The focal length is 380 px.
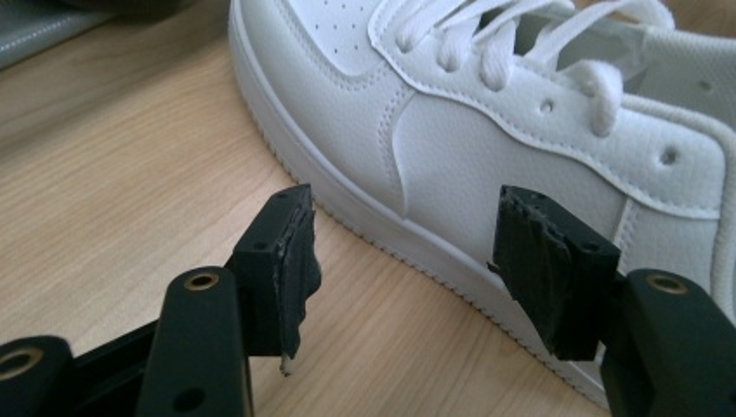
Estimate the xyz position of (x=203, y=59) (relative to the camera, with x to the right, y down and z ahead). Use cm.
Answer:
(-8.0, -7.3, 18.3)

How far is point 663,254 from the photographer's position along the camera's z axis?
3.88 inches

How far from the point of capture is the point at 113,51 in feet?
0.569

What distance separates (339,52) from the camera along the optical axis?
0.442 feet

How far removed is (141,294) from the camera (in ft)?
0.456

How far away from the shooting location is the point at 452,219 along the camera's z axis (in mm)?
132

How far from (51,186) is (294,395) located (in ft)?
0.405

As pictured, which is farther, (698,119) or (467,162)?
(467,162)

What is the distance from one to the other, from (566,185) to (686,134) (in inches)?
1.12

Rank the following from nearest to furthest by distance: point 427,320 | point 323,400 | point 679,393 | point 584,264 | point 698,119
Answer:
point 679,393, point 584,264, point 698,119, point 323,400, point 427,320

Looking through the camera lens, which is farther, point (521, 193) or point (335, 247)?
point (335, 247)

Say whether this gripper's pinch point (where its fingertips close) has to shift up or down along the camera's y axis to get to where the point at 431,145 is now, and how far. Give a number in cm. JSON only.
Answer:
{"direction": "up", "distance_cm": 2.3}

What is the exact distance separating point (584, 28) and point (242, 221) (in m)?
0.140

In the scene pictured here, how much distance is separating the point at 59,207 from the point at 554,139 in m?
0.176

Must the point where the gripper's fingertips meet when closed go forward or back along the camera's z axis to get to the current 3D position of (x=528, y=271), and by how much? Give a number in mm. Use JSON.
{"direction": "back", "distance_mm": 24}

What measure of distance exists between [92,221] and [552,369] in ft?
0.653

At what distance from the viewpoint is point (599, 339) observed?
0.075m

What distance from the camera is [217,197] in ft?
0.522

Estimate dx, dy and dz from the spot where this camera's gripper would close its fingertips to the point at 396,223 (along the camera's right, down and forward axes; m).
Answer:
(0.001, 0.004, 0.033)

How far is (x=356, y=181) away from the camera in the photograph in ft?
0.470

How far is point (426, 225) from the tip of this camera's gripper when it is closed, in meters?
0.031

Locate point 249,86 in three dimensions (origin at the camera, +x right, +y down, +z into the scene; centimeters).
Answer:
(-5.1, -5.3, 16.2)

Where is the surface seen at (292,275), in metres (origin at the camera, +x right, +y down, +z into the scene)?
(-0.016, 0.014, 0.080)

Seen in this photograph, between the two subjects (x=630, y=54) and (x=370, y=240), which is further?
(x=370, y=240)

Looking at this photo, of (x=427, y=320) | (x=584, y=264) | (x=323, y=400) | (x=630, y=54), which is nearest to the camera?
(x=584, y=264)

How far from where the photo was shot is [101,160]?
0.154 m

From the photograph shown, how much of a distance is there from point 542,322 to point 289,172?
0.398 feet
